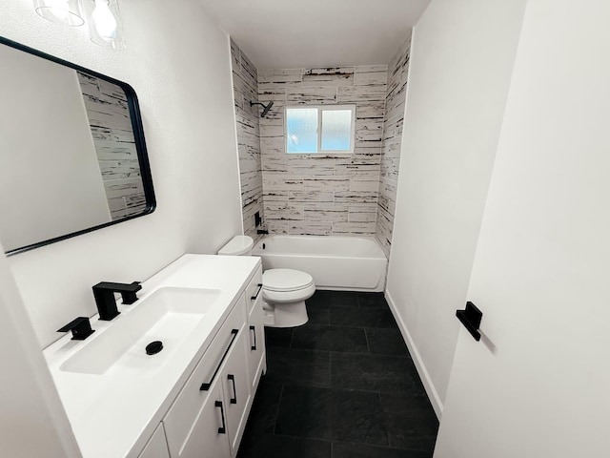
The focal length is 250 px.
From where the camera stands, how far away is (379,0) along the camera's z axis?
1665mm

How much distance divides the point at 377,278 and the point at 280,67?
265cm

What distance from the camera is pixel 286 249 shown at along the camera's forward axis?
11.2 feet

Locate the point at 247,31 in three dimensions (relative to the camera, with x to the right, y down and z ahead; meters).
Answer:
(-0.48, -1.64, 2.08)

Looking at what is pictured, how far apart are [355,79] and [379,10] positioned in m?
1.18

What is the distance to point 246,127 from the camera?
8.79 feet

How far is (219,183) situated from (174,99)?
2.29 ft

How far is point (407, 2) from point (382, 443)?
107 inches

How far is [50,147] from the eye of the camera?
0.82 metres

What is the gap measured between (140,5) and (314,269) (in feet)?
7.79

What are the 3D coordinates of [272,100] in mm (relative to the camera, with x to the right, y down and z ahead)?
(-405, -1579, 3088)

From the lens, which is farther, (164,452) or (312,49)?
(312,49)

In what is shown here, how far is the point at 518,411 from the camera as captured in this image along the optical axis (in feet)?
2.10

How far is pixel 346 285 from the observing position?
2816mm

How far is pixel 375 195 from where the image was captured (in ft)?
10.7

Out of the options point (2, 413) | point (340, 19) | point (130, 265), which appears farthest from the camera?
point (340, 19)

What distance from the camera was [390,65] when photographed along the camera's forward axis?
2785mm

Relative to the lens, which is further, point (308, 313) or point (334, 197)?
point (334, 197)

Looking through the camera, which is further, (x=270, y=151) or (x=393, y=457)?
(x=270, y=151)

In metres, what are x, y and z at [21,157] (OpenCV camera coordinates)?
(-0.84, -0.21, 0.74)

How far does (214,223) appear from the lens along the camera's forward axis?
76.5 inches

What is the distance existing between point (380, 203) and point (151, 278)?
101 inches

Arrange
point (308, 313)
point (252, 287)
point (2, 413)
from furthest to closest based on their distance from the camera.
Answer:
point (308, 313) → point (252, 287) → point (2, 413)
